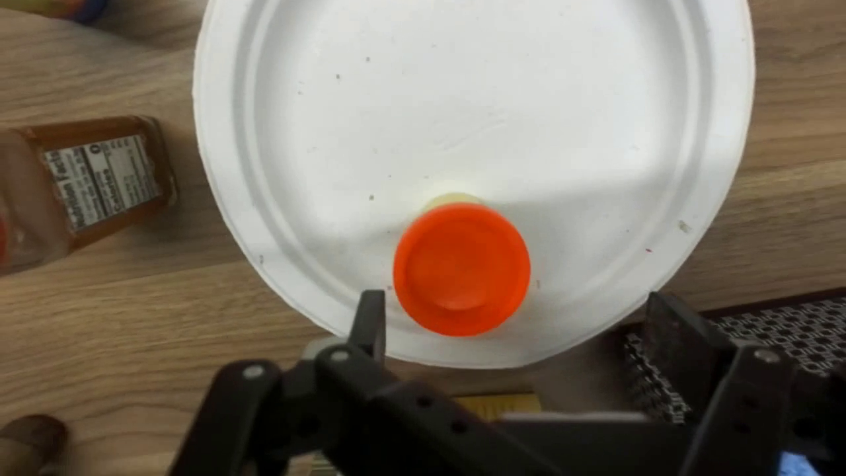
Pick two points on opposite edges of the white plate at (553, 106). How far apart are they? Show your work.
True size ≈ 21.3 cm
Edges: (211, 184), (730, 184)
Size in pixels = 730 − 211 = 519 px
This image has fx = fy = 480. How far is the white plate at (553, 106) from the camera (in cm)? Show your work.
Depth = focal length × true size / size in pixels = 480 × 21.3 / 519 = 19.7 cm
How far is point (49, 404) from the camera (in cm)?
26.8
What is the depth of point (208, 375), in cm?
26.0
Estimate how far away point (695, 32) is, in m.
0.19
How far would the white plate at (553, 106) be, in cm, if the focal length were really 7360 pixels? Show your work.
Depth = focal length × true size / size in pixels = 7360 × 21.3 / 519 = 302.1 cm
